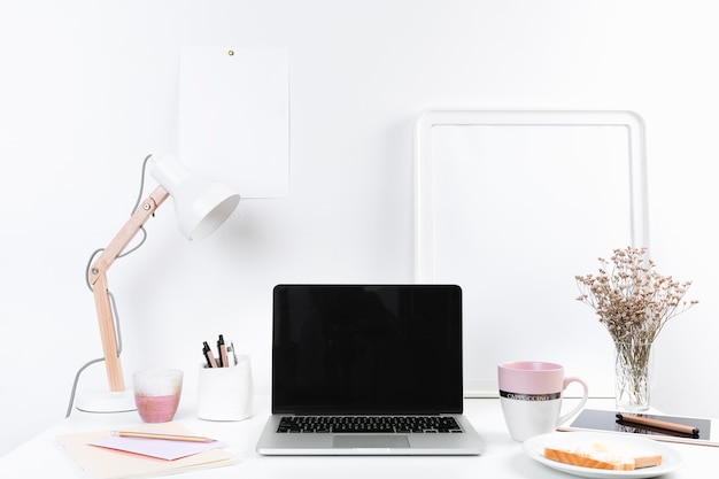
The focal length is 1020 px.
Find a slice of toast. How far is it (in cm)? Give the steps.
Location: (604, 456)
Edges: (544, 453), (660, 460)
Size in the image = √((660 − 544)² + (460 − 453)²) = 116 px
True size ≈ 15.3 cm
Depth = focal length × true size / size in the image = 1020 × 15.3 / 116 = 134.5 cm
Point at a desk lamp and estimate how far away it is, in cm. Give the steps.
Location: (191, 223)
Edges: (80, 409), (191, 175)
Size in the image = √((191 − 80)² + (409 − 175)²) = 259 px
True size ≈ 42.4 cm
Depth = focal length × true size / size in the image = 1020 × 42.4 / 259 = 167.0 cm
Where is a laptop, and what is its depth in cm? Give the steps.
Location: (366, 370)
Edges: (272, 368), (461, 375)
Size in the image = √((461 − 272)² + (375 − 368)²) = 189 px
True size ≈ 29.9 cm
Depth = focal length × true size / size in the image = 1020 × 29.9 / 189 = 161.4 cm
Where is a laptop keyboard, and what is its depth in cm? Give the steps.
Location: (369, 425)
Edges: (279, 425), (461, 427)
Size in the image = √((461 − 279)² + (427 − 425)²) = 182 px
True size ≈ 27.3 cm
Depth = focal length × true size / size in the image = 1020 × 27.3 / 182 = 153.0 cm
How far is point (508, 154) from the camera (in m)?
1.810
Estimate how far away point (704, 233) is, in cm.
182.6
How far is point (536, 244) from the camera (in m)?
1.801
